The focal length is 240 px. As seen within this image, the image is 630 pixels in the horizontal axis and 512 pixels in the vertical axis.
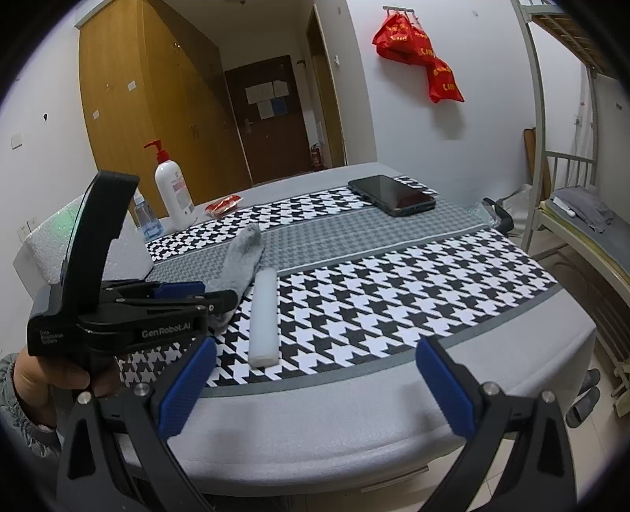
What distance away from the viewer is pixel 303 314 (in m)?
0.194

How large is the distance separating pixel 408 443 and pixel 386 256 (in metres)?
0.178

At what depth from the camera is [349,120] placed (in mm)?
1552

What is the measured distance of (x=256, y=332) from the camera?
0.173 metres

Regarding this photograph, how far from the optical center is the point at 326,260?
25.1 cm

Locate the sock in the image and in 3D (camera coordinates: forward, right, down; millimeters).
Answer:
(244, 256), at (262, -79, -13)

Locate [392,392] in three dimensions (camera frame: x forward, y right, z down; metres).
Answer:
(0.125, 0.046, 0.074)

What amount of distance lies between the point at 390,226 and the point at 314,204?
150mm

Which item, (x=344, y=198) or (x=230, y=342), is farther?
(x=344, y=198)

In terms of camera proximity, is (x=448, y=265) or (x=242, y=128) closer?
(x=448, y=265)

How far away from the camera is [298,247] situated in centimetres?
28.4

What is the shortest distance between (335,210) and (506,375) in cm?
30.4

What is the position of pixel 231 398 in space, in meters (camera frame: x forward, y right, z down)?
(0.140, -0.057, 0.088)

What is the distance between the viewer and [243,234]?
0.902 feet

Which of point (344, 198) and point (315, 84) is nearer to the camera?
point (344, 198)

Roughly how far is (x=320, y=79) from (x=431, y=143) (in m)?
1.723

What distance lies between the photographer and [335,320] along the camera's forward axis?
183 mm

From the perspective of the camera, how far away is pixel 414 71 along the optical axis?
0.944 metres
